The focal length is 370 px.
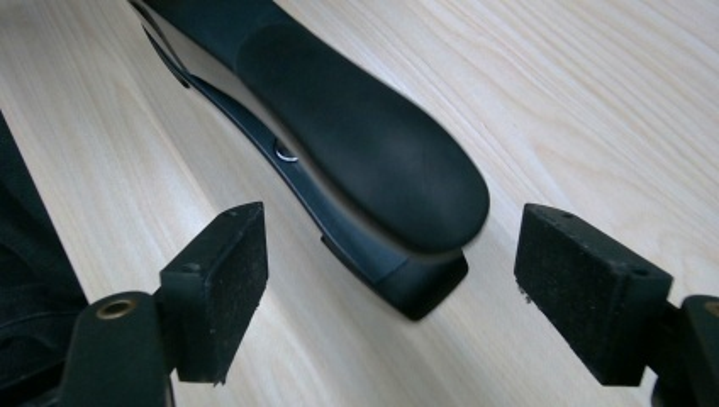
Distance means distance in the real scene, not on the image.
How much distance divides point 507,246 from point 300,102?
0.436ft

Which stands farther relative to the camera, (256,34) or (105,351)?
(256,34)

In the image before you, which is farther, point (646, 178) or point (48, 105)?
point (48, 105)

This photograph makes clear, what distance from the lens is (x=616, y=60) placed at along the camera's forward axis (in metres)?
0.218

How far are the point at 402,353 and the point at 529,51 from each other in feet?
0.623

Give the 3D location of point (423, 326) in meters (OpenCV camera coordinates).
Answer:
(0.031, 0.060, 0.178)

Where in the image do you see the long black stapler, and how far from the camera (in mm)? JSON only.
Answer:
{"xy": [356, 160], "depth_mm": 98}

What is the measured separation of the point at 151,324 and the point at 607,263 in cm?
8.2

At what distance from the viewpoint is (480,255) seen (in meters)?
0.187

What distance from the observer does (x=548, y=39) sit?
8.86 inches

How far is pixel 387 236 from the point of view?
0.095 metres

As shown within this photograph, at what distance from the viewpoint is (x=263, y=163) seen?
20.9cm

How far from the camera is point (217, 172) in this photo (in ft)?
0.685

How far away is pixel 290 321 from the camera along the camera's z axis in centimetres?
18.1

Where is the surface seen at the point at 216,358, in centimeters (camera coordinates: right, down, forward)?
(-2.7, 2.9, 6.8)

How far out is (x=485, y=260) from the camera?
186 mm

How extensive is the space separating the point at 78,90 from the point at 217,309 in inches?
9.45

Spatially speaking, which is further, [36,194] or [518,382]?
[36,194]
